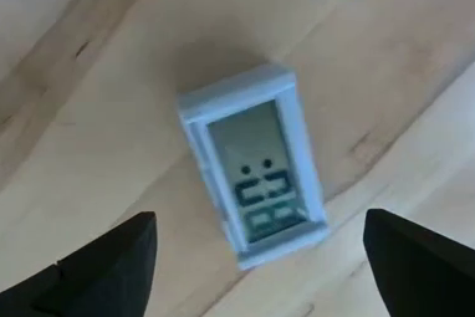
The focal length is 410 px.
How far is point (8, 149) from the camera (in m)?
0.12
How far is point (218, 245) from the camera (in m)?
0.15
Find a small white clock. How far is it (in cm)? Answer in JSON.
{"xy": [254, 167], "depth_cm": 12.8}
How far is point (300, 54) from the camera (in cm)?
13.1
